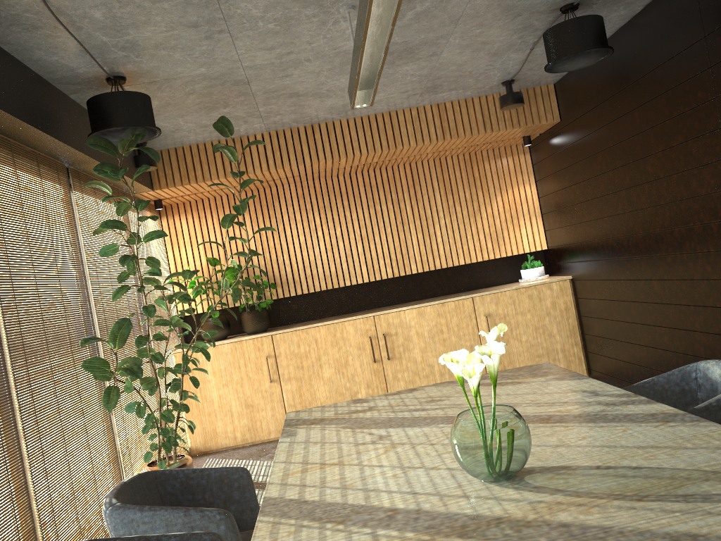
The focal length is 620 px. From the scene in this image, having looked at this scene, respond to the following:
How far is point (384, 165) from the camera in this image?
798 cm

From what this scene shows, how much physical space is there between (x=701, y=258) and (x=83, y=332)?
4.90m

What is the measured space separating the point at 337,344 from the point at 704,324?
3.91 meters

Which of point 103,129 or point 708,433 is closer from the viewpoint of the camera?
point 708,433

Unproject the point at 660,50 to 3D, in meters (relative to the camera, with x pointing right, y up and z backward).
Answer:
(2.41, 1.76, -5.01)

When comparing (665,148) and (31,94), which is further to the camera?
(665,148)

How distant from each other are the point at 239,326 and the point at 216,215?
1.48 m

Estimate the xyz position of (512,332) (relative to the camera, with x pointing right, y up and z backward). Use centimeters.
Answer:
(185, -76, -758)

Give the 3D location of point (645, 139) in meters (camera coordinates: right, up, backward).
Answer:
(2.49, 1.15, -5.46)

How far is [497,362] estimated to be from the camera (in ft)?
7.41

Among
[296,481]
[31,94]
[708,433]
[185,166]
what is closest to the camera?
[708,433]

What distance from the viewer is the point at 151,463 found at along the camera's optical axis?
5.65 m

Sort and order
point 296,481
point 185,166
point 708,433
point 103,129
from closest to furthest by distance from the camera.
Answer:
point 708,433
point 296,481
point 103,129
point 185,166

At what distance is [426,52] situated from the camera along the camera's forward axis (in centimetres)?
527

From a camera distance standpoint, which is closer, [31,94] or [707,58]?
[31,94]

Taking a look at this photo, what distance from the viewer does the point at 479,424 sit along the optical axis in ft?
7.23

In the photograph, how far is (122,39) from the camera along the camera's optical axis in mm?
3959

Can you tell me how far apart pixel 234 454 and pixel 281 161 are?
3.34 metres

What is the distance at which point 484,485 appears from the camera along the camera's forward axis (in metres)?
2.24

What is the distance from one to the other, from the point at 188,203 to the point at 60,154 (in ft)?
10.5

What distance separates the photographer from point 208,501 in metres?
3.37

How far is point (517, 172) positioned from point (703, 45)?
12.4ft

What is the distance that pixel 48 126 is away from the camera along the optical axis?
428cm
